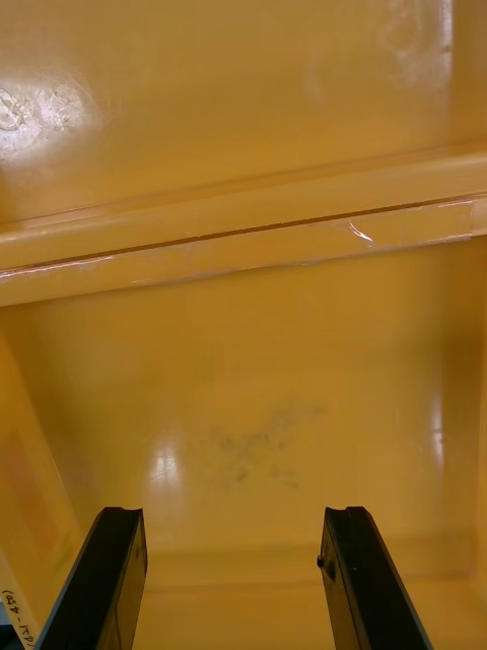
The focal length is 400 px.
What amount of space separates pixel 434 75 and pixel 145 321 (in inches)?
8.02

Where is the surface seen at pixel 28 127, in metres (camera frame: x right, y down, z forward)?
(-0.112, -0.107, 0.216)

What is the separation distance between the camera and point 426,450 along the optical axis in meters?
0.268

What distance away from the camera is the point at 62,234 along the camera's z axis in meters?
0.171

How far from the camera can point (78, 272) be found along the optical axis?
0.576 feet

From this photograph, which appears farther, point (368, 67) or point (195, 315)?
point (195, 315)

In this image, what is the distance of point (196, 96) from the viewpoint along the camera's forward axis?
0.205m

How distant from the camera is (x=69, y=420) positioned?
0.921 ft

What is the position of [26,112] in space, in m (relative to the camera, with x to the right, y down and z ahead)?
(-0.112, -0.114, 0.213)

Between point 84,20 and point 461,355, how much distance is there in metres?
0.277

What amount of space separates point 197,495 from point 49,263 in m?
0.201

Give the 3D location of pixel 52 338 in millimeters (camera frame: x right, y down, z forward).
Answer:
(-119, 9, 260)

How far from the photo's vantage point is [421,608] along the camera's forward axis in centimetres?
29.0

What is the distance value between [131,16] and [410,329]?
225mm

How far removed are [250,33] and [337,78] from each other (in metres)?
0.048

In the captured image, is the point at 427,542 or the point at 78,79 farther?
the point at 427,542

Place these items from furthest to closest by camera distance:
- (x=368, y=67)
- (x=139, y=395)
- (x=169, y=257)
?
(x=139, y=395), (x=368, y=67), (x=169, y=257)

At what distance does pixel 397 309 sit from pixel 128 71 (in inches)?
7.71

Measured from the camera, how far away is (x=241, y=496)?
0.292 m

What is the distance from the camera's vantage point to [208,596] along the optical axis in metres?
0.323

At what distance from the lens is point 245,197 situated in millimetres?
162

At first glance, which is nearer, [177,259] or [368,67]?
[177,259]

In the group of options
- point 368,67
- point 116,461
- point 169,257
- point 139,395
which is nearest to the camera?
point 169,257
